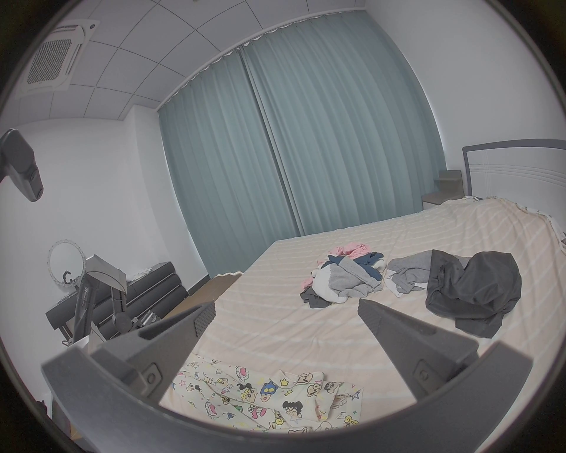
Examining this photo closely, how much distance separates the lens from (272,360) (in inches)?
14.40

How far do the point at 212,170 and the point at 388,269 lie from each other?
197.6 cm

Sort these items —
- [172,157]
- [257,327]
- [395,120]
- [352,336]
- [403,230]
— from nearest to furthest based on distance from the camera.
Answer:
[352,336] → [257,327] → [403,230] → [395,120] → [172,157]

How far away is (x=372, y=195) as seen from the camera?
1.356 meters

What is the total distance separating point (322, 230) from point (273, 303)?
1.085 m

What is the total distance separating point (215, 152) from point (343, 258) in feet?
5.978

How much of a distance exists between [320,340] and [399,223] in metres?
1.015

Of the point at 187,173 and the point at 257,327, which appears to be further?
the point at 187,173

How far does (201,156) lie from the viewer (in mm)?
1716

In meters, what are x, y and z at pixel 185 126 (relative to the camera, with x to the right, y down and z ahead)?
(-1.320, -1.363, 1.637)

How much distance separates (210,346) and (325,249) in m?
0.863

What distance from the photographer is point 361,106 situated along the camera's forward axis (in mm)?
1127

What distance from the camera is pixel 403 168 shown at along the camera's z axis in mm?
1193

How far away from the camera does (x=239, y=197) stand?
5.760ft

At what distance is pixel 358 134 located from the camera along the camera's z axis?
1221 millimetres

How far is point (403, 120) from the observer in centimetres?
105.7

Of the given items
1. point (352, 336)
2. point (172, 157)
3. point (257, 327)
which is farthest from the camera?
point (172, 157)

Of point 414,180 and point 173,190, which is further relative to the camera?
point 173,190

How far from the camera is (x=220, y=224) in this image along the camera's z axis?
1.936m

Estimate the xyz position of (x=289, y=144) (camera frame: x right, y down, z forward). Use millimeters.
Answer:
(67, -822, 1411)

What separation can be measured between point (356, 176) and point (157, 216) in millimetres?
2390

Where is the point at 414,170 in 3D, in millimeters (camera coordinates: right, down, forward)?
(1308, -553, 1170)

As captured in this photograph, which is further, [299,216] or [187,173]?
[187,173]
